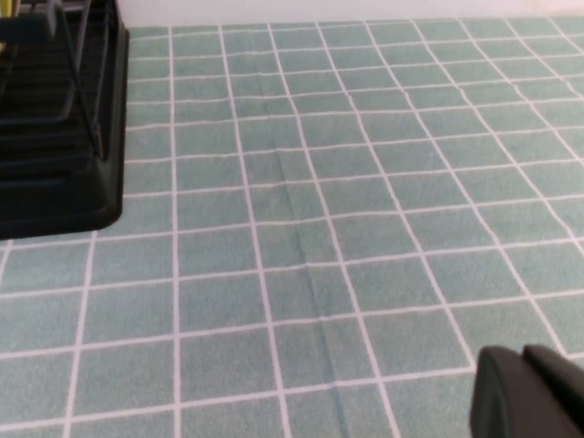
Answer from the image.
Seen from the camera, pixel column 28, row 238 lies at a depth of 0.37 m.
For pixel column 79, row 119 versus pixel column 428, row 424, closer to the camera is pixel column 428, row 424.
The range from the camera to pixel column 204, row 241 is 0.37 m.
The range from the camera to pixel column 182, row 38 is 0.57 m.
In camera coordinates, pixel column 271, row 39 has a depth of 0.57 m.
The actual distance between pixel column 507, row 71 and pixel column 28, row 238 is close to 0.44 m.
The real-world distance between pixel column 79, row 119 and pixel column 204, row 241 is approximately 0.11 m.
